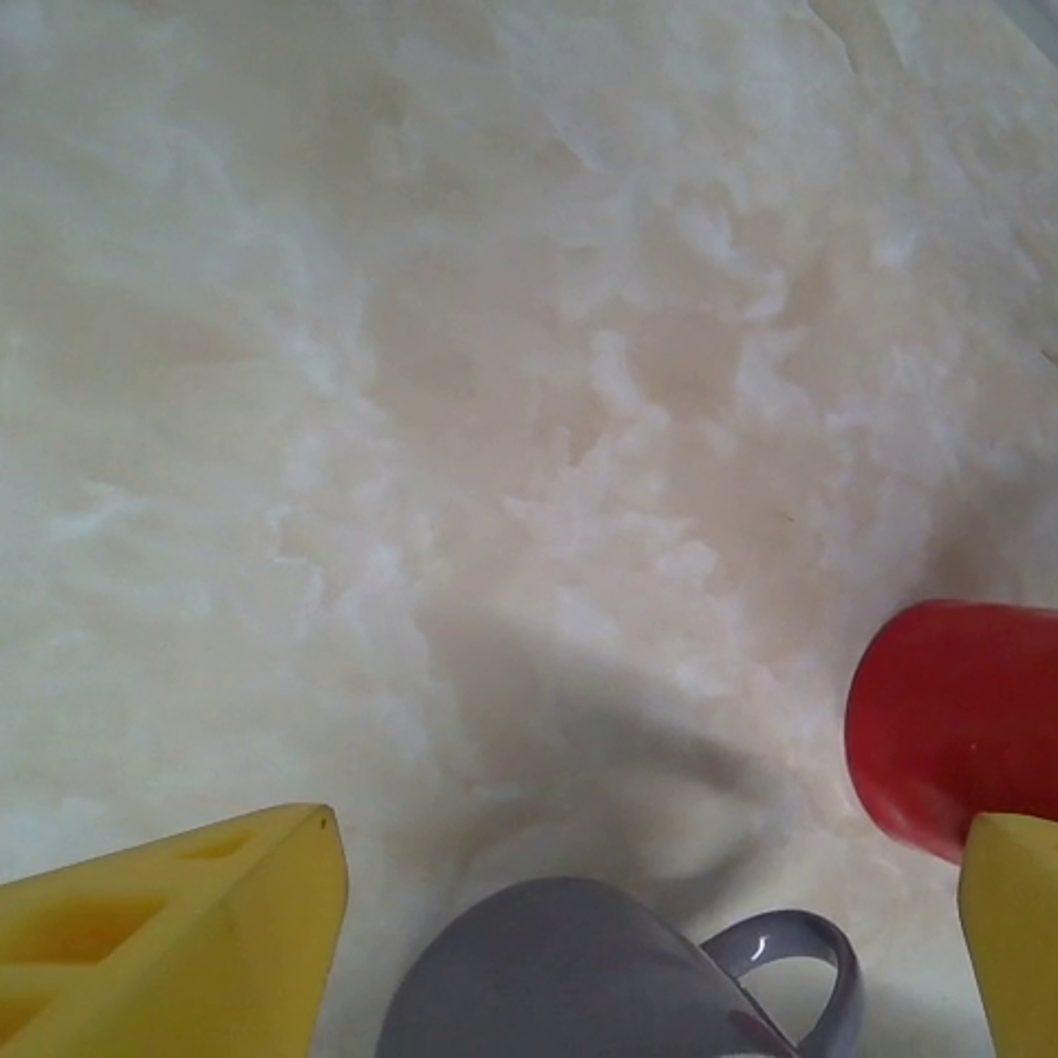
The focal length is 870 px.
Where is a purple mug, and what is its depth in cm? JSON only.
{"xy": [554, 979], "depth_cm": 19.1}
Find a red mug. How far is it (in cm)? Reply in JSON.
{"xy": [992, 724], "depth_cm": 24.5}
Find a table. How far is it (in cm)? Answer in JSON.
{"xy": [400, 331], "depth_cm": 22.2}
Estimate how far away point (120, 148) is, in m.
0.19
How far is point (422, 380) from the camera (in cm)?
22.5
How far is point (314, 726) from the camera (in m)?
0.21
